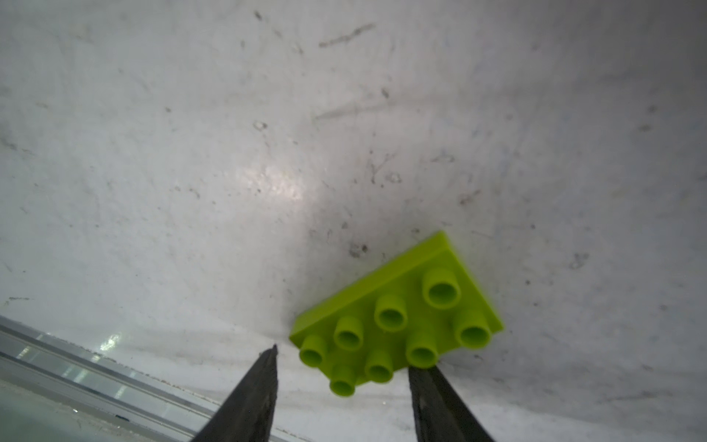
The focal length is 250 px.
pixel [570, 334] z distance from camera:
3 inches.
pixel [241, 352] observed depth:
4 inches.
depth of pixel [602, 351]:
3 inches.
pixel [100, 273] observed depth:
4 inches.
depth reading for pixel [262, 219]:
3 inches.
